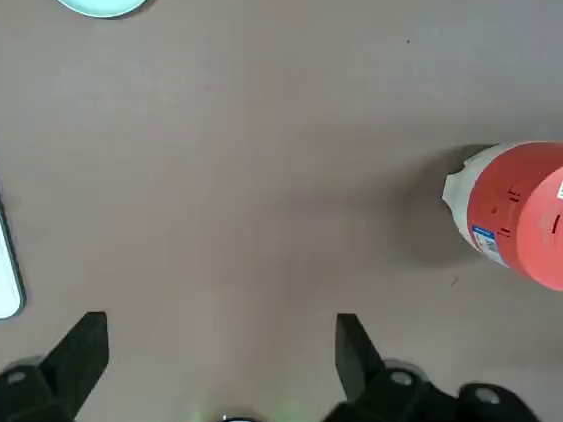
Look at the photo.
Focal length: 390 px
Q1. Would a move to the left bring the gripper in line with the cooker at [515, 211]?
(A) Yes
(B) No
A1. (B)

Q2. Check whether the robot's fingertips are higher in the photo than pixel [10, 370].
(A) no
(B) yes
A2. (B)

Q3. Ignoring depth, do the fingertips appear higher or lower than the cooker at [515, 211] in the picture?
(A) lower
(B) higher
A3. (A)

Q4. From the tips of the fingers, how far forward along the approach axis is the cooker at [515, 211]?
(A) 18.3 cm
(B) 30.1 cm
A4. (B)

